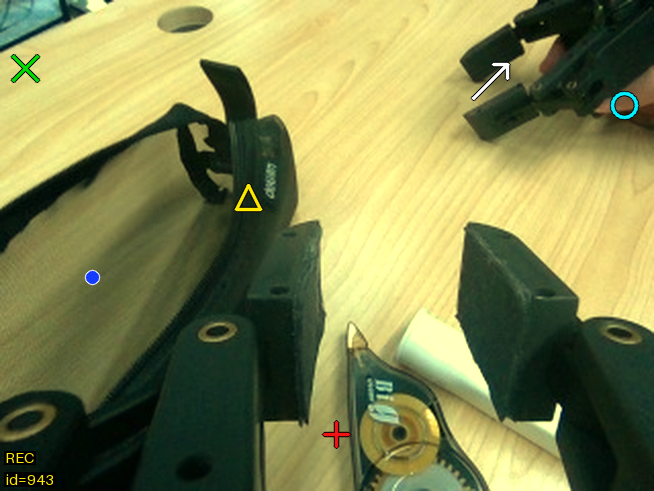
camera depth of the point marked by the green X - 0.366 metres
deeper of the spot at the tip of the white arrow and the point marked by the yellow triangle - The spot at the tip of the white arrow
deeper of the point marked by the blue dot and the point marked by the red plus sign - The point marked by the blue dot
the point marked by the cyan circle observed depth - 0.246 metres
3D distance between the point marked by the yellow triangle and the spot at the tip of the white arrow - 0.247 metres
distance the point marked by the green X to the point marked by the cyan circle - 0.434 metres
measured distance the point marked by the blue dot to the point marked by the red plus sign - 0.151 metres
